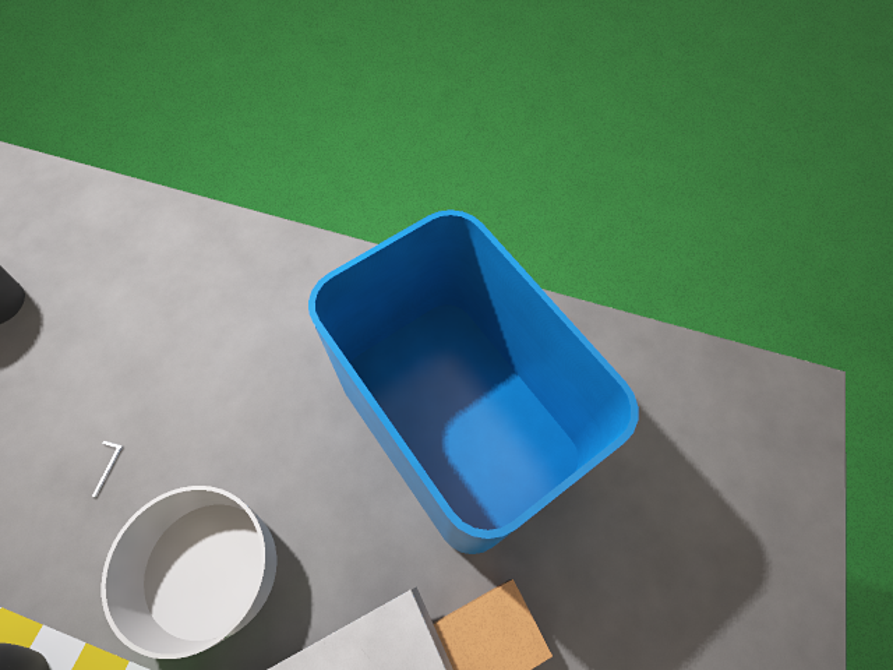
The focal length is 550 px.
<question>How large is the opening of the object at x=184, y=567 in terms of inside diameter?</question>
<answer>Approx. 10.6 centimetres.</answer>
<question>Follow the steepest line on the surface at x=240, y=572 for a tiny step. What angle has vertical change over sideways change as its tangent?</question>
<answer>Approx. 0°.</answer>
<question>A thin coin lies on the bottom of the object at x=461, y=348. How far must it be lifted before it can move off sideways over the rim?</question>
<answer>Approx. 13.9 centimetres.</answer>
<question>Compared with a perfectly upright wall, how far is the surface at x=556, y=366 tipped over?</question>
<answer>Approx. 0°.</answer>
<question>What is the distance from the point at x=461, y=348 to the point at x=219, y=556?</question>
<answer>Approx. 26.3 centimetres.</answer>
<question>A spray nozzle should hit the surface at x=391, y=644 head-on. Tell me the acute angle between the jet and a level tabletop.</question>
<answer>Approx. 78°.</answer>
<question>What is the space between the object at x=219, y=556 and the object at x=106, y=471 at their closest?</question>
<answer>Approx. 6.6 centimetres.</answer>
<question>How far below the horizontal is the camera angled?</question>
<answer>Approx. 65°.</answer>
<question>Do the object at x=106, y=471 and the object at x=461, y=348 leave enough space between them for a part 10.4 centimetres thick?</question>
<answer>Yes.</answer>
